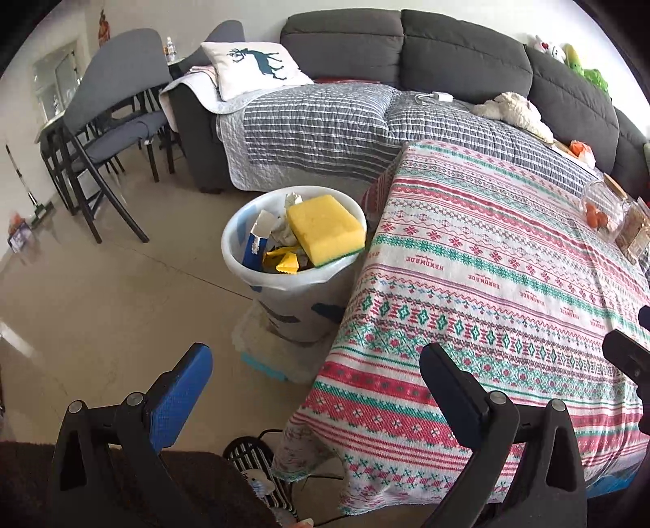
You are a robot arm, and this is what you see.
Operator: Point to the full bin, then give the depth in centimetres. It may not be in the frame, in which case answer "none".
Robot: column 284, row 284, 26.0 cm
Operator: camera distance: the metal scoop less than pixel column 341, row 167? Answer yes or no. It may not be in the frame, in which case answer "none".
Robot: none
